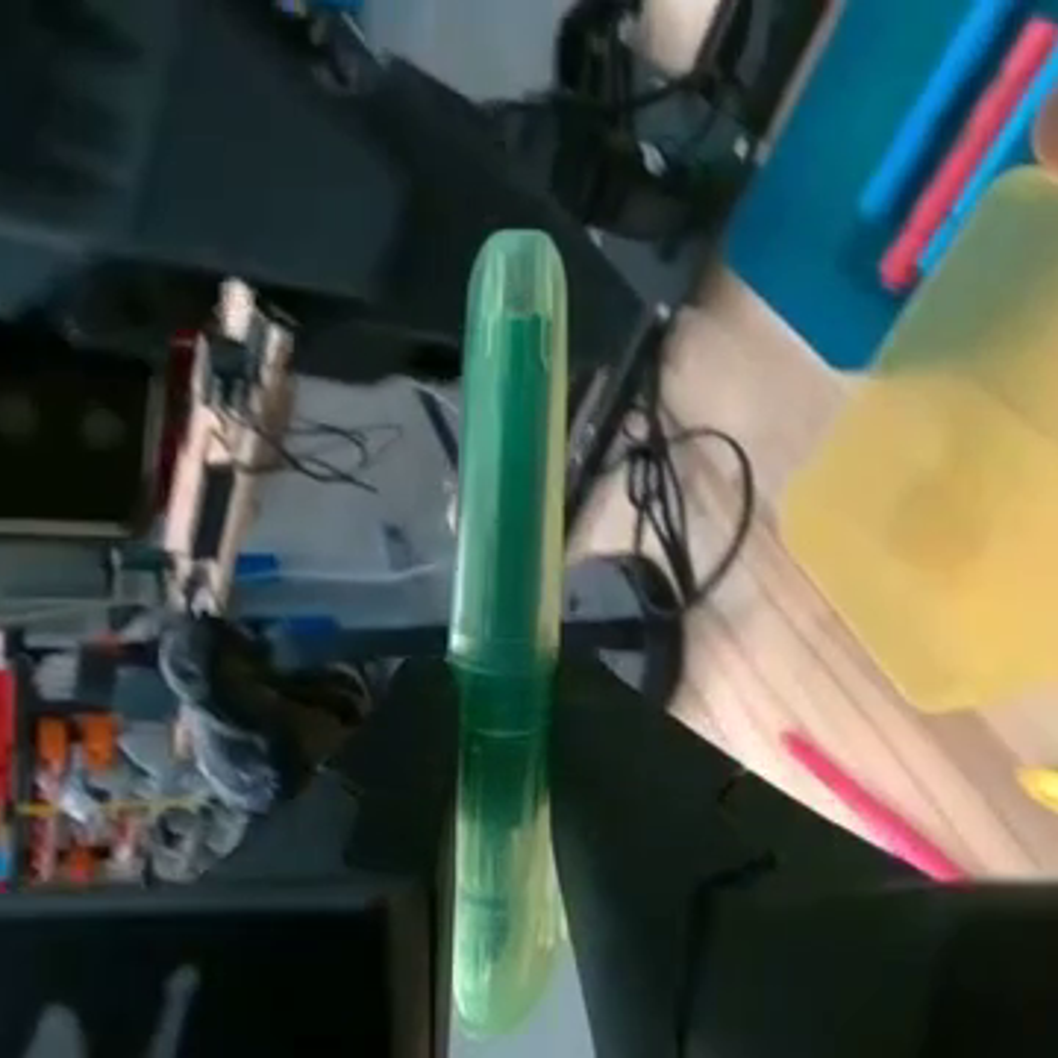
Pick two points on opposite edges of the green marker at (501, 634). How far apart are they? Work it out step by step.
True span ≈ 1.1 cm
Edges: (451, 634), (559, 635)
Apparent span = sqrt((559 - 451)^2 + (635 - 634)^2) = 108 px
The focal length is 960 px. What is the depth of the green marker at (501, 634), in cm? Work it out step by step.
Distance = focal length * true span / apparent span = 960 * 1.1 / 108 = 9.8 cm
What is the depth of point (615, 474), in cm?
69.4
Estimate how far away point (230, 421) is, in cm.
219.7
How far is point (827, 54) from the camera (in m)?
0.44
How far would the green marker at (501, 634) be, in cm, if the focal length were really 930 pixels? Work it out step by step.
Distance = focal length * true span / apparent span = 930 * 1.1 / 108 = 9.5 cm
